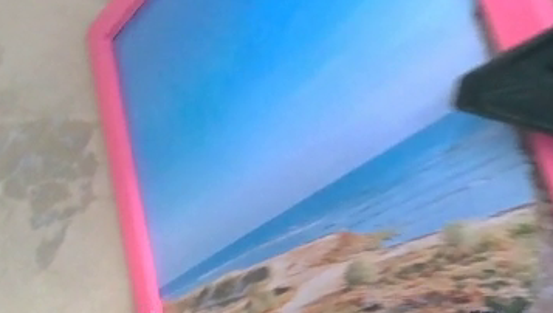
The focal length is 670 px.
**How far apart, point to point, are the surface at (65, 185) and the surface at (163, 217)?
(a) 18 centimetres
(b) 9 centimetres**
(b)

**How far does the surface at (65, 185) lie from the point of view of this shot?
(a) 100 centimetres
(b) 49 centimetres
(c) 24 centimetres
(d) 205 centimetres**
(b)

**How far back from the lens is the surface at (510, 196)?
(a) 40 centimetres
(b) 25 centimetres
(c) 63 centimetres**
(b)

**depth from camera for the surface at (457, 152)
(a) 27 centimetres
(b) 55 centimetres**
(a)

